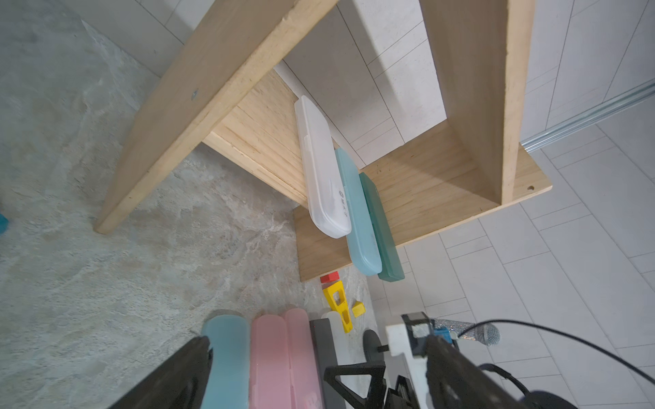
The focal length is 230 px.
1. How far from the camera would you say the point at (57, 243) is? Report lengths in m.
0.236 m
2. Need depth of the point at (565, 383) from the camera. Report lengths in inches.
22.5 in
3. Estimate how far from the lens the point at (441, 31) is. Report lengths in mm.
261 mm
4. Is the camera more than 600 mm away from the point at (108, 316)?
no
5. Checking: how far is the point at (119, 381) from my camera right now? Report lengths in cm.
23.5 cm
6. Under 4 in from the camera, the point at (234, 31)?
no
